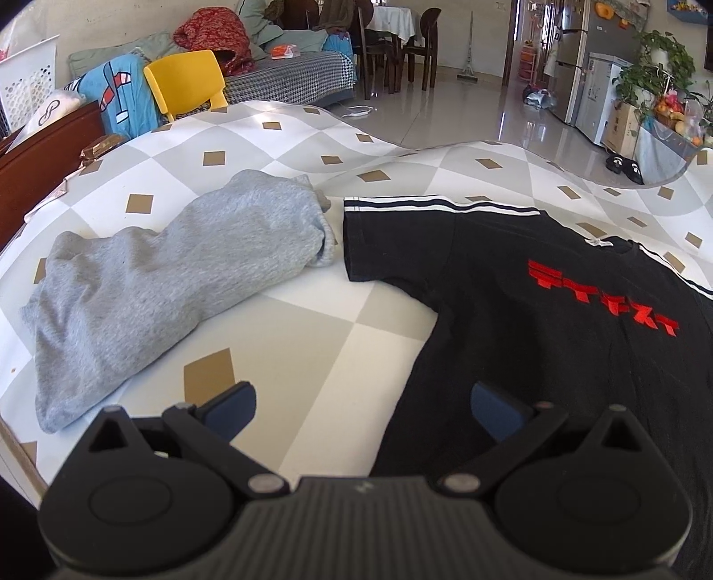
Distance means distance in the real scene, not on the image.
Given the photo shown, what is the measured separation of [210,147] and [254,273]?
0.471 m

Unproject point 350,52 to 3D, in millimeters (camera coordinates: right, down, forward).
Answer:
(-87, -1636, 1669)

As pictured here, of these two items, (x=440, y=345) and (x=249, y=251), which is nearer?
(x=440, y=345)

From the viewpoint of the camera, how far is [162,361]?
245 millimetres

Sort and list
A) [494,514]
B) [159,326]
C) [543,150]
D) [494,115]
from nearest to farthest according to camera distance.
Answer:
1. [494,514]
2. [159,326]
3. [543,150]
4. [494,115]

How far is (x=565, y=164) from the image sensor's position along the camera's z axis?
1.523m

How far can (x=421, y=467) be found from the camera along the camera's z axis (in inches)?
7.24

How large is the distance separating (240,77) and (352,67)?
1.147 metres

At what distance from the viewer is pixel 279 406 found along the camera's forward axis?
0.718 ft

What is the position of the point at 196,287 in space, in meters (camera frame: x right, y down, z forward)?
(-0.134, -0.016, 0.242)

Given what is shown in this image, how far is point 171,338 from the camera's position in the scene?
0.243m

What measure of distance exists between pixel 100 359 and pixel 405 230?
0.327m

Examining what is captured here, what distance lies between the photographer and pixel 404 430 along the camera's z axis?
0.661ft

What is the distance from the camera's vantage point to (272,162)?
0.613m

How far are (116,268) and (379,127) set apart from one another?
1574mm

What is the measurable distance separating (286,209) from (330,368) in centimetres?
17.4

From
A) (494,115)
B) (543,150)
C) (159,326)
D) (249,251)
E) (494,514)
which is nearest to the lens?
(494,514)

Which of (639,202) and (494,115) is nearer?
(639,202)

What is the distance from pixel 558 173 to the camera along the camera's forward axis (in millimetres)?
605

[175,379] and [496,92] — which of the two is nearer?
[175,379]

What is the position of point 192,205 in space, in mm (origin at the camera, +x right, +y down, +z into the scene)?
(-220, -132, 373)

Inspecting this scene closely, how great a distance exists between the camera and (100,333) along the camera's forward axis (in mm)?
216

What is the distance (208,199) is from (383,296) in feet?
0.834
